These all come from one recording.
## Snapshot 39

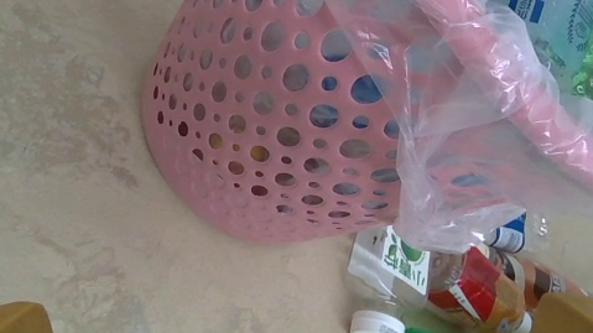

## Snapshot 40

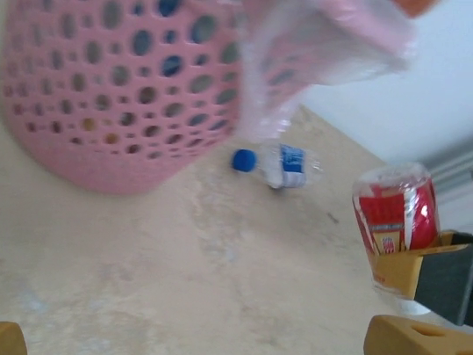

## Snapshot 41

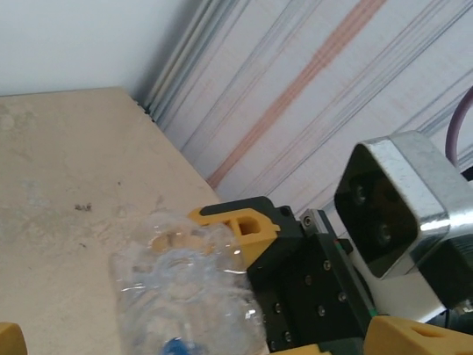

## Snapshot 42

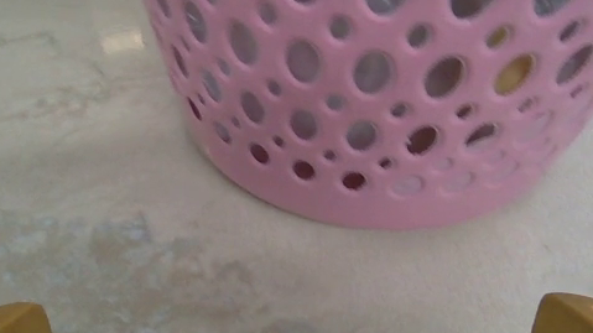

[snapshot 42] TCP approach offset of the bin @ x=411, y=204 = 7.8 centimetres
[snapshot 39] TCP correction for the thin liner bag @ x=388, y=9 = right by 3.1 centimetres, up by 4.4 centimetres
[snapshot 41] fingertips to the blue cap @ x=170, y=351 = 2.4 centimetres
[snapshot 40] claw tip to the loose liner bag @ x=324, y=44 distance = 13.6 centimetres
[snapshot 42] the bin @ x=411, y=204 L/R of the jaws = right
